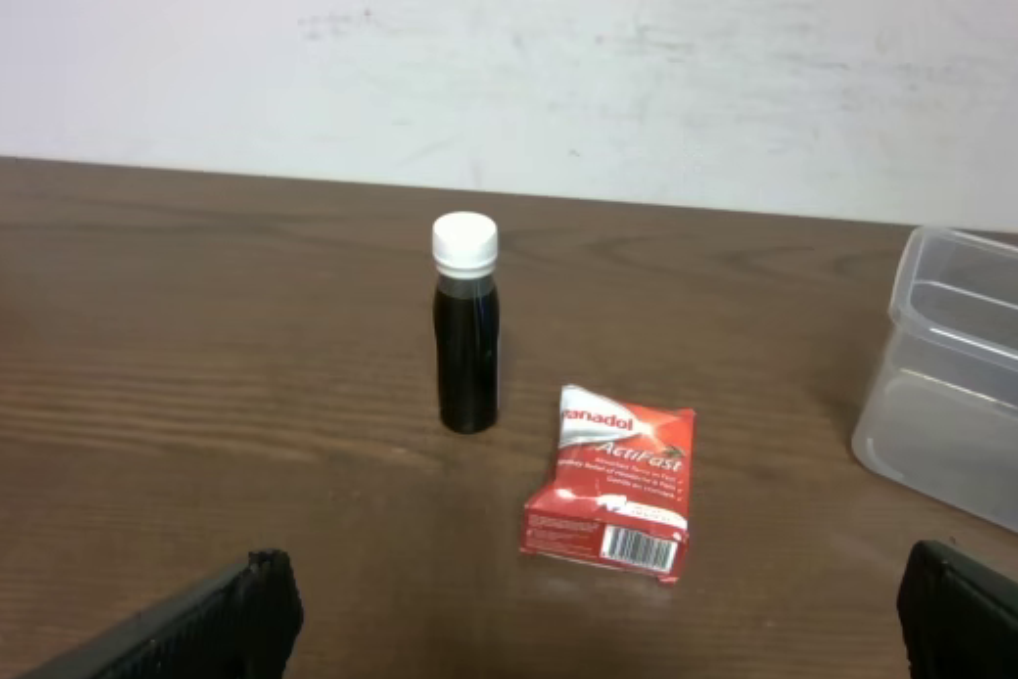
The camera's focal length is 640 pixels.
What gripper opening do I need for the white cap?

roughly 28 mm

